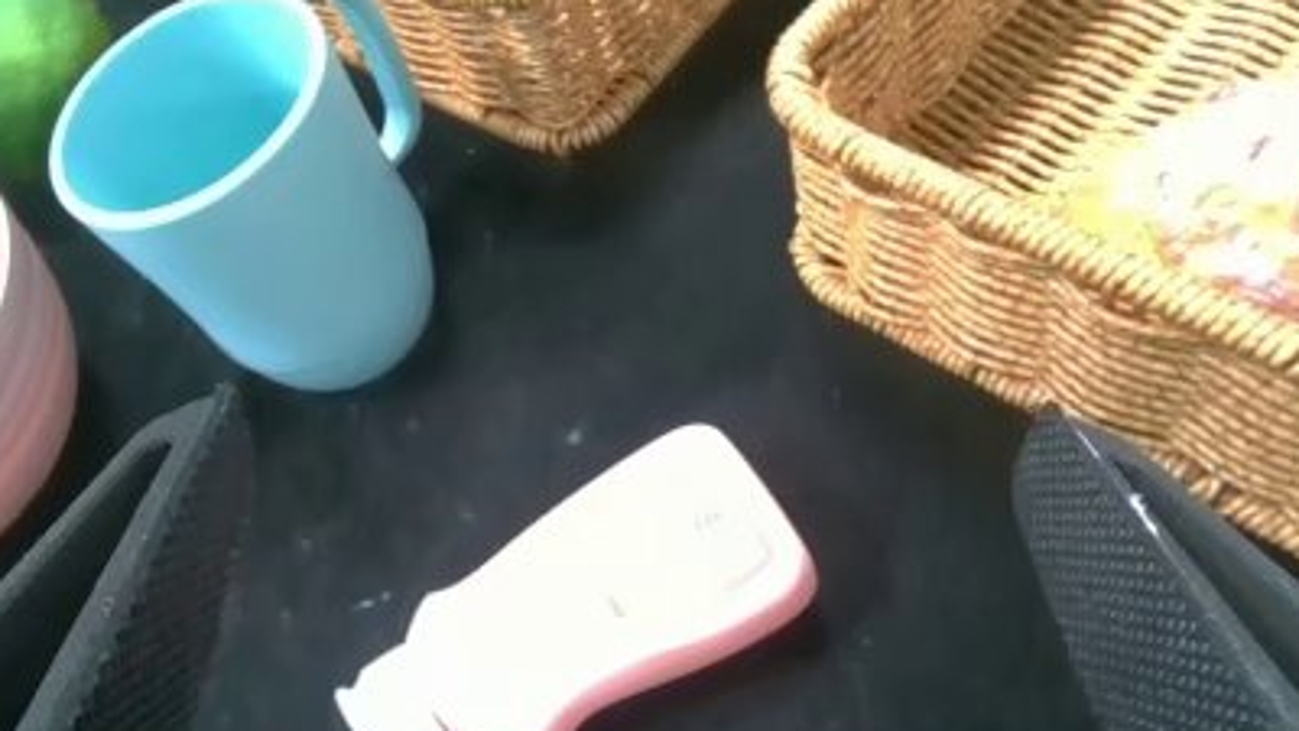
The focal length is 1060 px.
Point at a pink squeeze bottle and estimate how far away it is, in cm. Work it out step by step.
Pixel: (651, 576)
Endpoints: (513, 541), (619, 701)
Size in the image = √((619 − 513)² + (701 − 541)²) = 192 px
Actual size ≈ 4.6 cm
Depth = focal length × actual size / size in the image = 1060 × 4.6 / 192 = 25.4 cm
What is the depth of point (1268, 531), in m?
0.23
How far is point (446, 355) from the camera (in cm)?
32.7
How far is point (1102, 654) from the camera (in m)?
0.10
